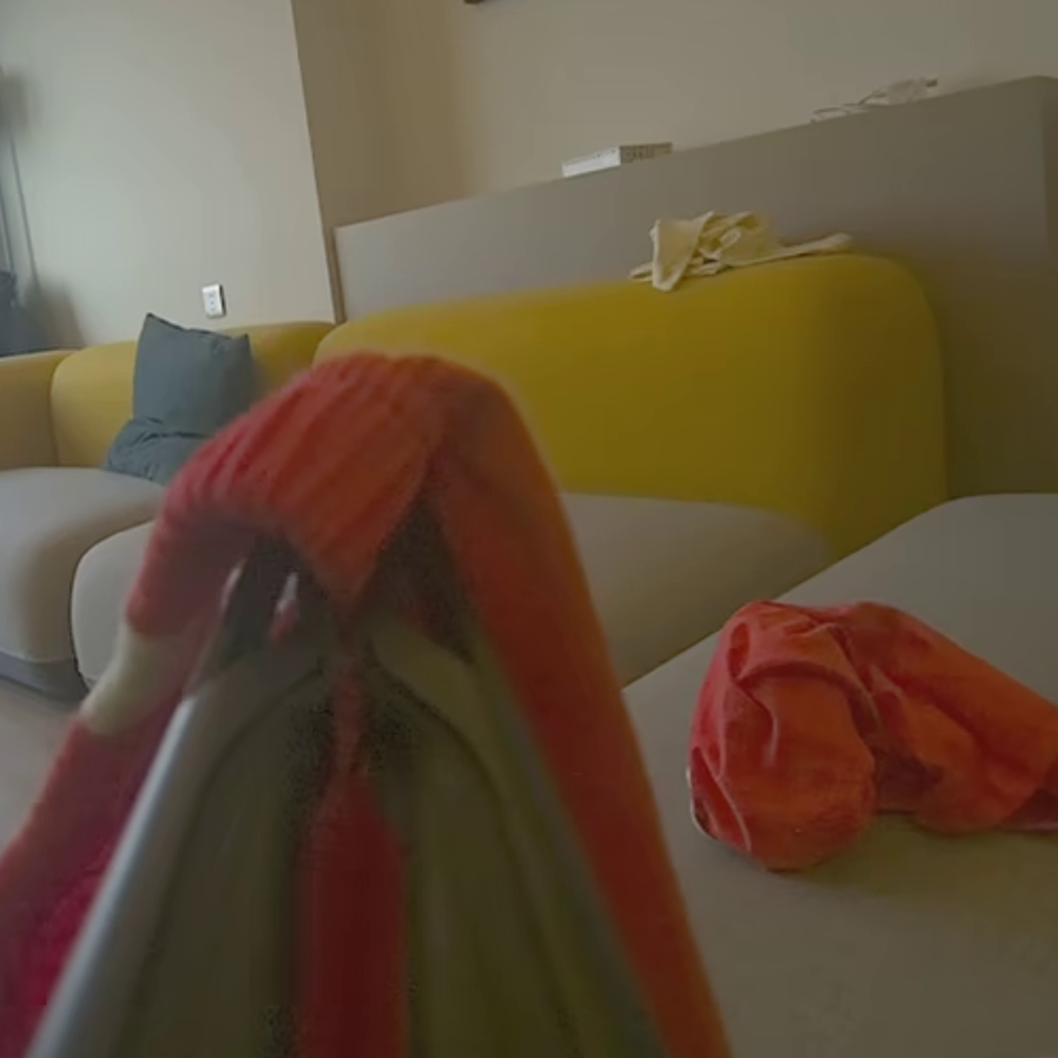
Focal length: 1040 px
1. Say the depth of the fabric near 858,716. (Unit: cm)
54.7 cm.
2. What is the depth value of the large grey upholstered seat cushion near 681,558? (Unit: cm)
116.4 cm.
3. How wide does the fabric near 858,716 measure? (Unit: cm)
11.4 cm.
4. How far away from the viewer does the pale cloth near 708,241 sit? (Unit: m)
1.537 m.
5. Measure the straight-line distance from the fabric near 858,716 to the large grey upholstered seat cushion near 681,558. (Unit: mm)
623 mm.
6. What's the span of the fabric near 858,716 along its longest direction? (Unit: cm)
18.6 cm.
